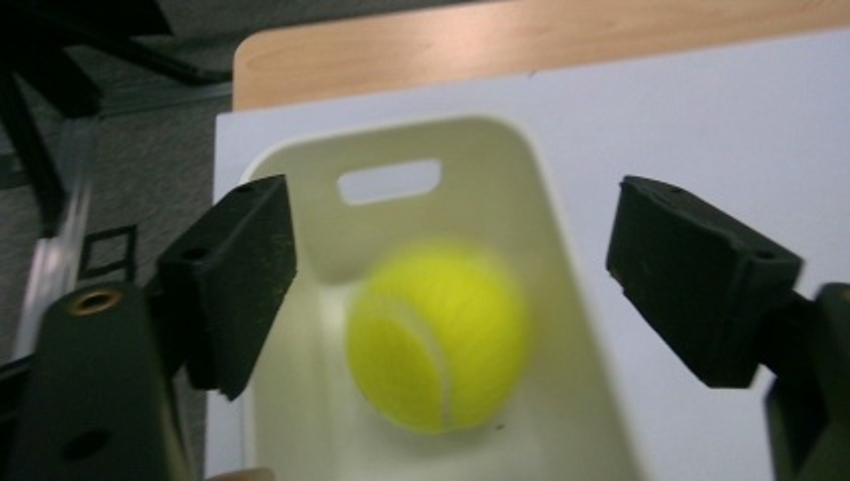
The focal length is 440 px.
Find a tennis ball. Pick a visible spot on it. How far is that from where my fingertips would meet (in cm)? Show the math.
Where the fingertips would meet: at (444, 221), depth ~ 10.8 cm
Tennis ball: at (438, 333), depth ~ 15.0 cm
Ahead = object depth - fingertip depth = 15.0 - 10.8 = 4.2 cm
Right of the fingertips ~ 0.0 cm
Down from the fingertips ~ 3.7 cm
Straight-line distance = sqrt(ahead**2 + right**2 + down**2) = sqrt(4.2**2 + 0.0**2 + 3.7**2) = 5.6 cm
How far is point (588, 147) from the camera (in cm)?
26.0
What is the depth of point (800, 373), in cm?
6.7
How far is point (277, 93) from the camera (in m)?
0.316
